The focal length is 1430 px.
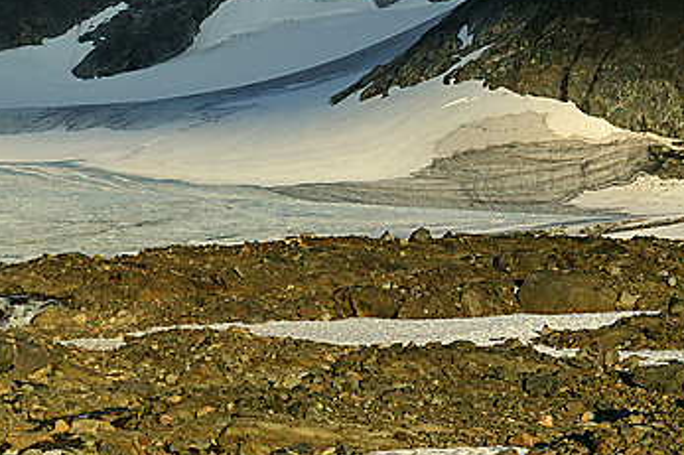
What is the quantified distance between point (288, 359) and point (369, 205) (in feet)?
97.2

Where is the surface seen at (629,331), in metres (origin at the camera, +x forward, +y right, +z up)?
(25.94, 5.03, -1.87)

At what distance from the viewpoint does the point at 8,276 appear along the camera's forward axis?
3401 cm

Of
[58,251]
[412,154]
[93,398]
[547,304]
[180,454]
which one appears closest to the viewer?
[180,454]

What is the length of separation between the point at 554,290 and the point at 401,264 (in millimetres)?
4688

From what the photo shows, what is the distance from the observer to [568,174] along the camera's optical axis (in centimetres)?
6205

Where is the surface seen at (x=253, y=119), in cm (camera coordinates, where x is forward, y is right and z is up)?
(7840, -486, 589)

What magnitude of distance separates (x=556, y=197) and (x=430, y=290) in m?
28.2

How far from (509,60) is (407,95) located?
5417 millimetres

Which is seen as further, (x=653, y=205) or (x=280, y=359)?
(x=653, y=205)

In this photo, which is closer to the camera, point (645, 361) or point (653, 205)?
point (645, 361)

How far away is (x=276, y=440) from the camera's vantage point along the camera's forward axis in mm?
18743

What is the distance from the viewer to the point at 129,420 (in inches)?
773

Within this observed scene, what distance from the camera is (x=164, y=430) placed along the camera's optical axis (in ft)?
62.1

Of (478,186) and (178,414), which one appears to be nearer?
(178,414)

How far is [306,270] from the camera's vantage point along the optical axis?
111ft

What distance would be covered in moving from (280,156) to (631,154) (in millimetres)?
16113

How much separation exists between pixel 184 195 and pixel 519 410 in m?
31.9

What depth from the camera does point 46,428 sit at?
1992 cm

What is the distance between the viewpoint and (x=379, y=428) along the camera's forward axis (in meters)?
19.6

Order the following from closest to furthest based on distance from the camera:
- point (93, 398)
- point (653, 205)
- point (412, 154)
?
point (93, 398), point (653, 205), point (412, 154)

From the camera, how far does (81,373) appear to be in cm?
2337

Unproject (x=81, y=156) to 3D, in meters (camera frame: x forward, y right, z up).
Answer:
(72.59, -13.29, 3.68)
